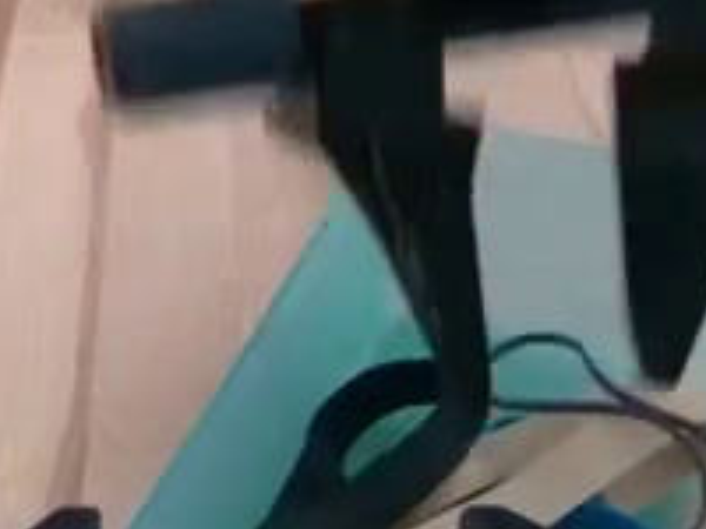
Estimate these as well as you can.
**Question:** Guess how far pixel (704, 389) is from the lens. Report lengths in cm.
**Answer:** About 36.8 centimetres

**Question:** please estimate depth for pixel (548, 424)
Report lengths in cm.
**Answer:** About 31.7 centimetres

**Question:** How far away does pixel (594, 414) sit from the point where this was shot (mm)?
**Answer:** About 316 millimetres

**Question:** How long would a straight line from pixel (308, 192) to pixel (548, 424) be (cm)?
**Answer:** About 14.7 centimetres

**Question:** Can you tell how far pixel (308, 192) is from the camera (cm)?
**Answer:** About 42.6 centimetres

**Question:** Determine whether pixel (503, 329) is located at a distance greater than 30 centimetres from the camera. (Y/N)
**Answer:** Y

